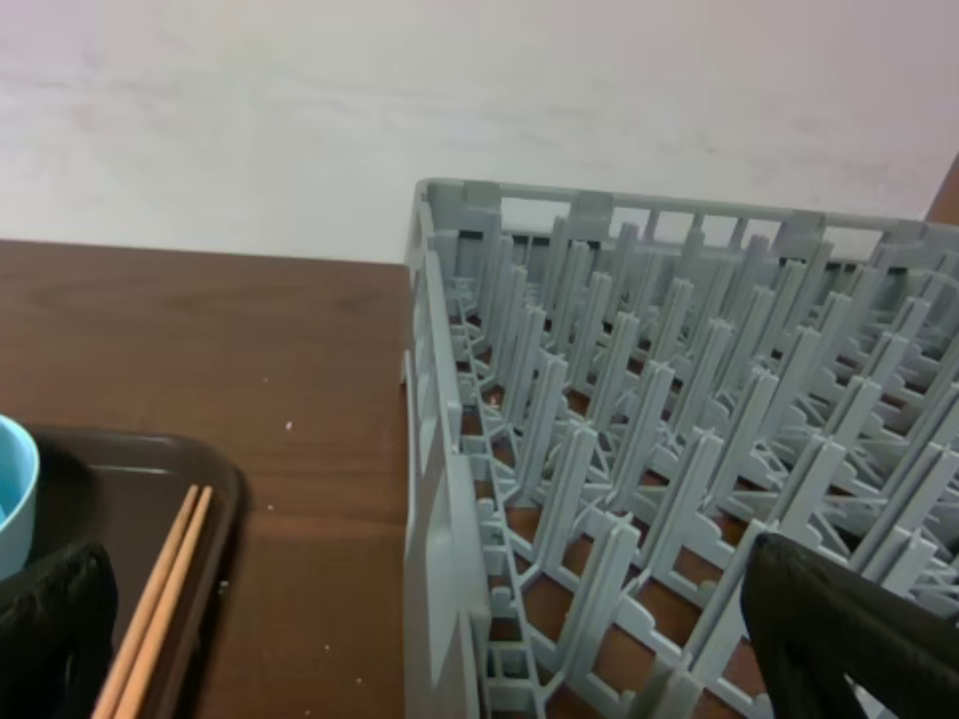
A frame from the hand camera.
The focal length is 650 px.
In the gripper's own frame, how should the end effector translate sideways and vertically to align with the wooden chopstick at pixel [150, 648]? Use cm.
Left: 10.2 centimeters and down: 13.5 centimeters.
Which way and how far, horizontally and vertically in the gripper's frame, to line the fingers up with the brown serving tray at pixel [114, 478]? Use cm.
Left: 15.8 centimeters and down: 12.8 centimeters.
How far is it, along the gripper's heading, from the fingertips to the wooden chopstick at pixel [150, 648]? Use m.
~0.108 meters.
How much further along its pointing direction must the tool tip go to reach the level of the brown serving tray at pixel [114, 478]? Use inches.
~8.2 inches.
